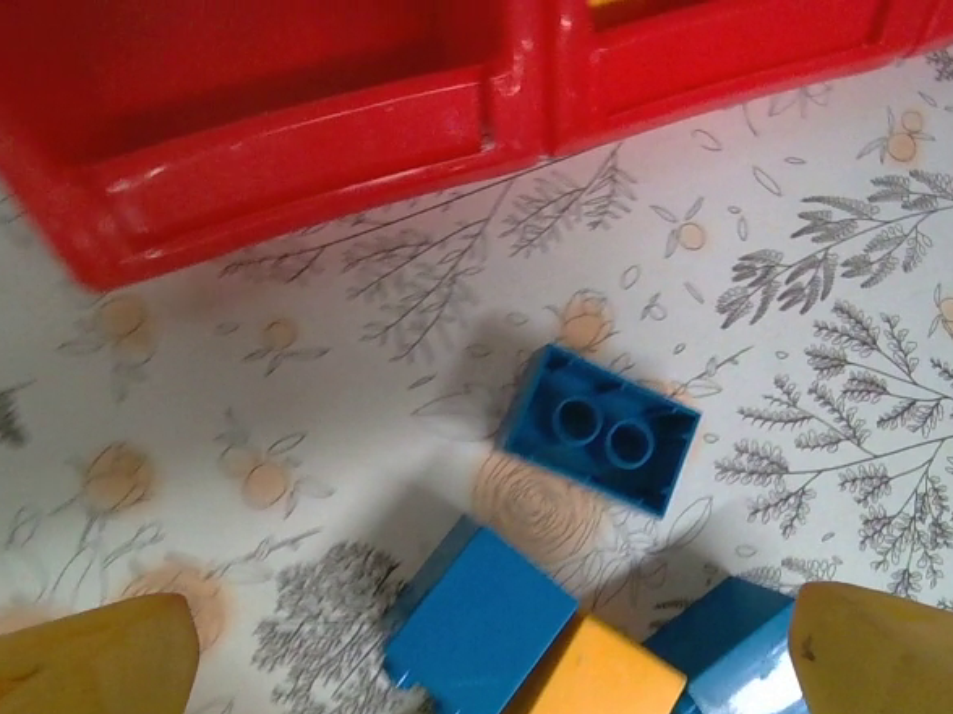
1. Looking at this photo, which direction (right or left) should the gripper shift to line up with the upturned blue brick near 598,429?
Right
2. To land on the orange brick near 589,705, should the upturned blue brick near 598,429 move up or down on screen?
Down
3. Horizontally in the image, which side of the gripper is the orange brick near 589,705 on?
Right
